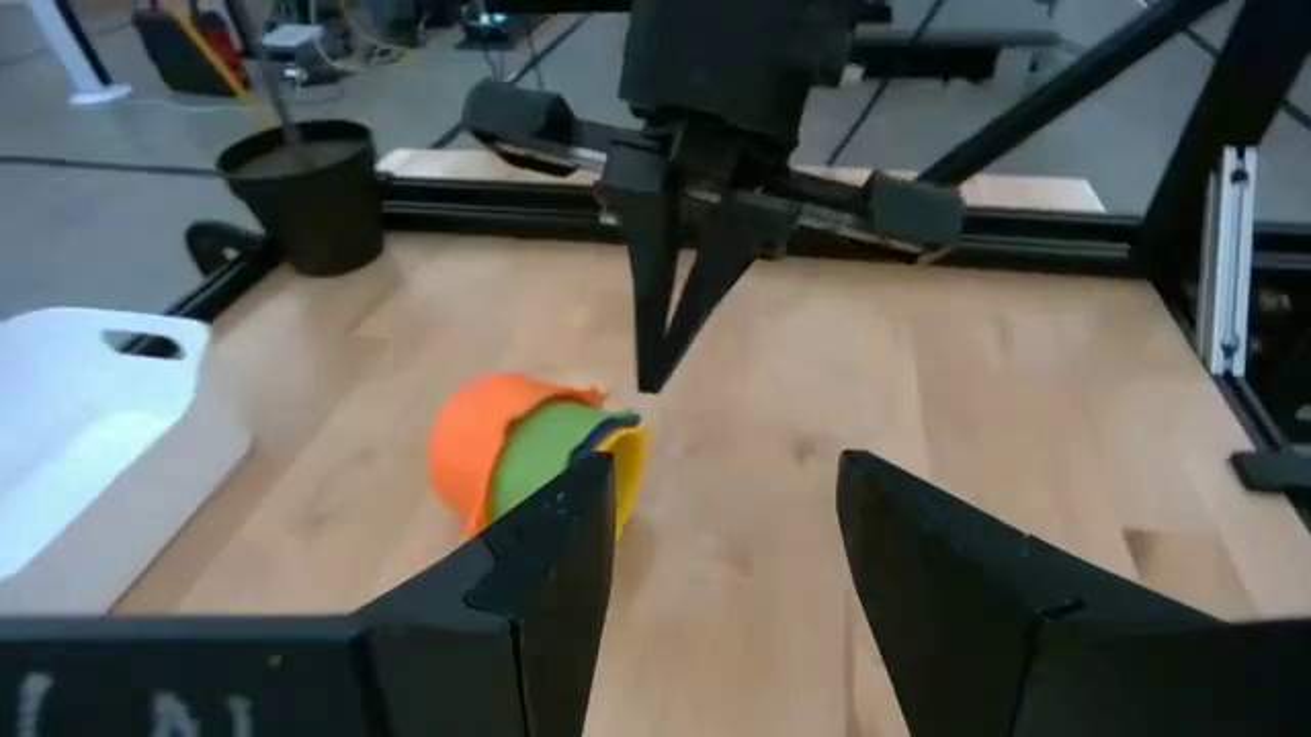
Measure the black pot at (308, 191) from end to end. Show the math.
Actual span ≈ 10.3 cm
Edge pixels: (294, 149), (321, 275)
Span in the image = √((321 - 294)² + (275 - 149)²) = 129 px
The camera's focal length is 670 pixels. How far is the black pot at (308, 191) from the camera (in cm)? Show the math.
Distance from the camera = focal length × actual span / span in the image = 670 × 10.3 / 129 = 53.5 cm
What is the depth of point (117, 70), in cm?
389.7
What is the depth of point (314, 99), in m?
3.510
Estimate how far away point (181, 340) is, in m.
0.385
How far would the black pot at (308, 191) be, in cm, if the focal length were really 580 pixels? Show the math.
Distance from the camera = focal length × actual span / span in the image = 580 × 10.3 / 129 = 46.3 cm
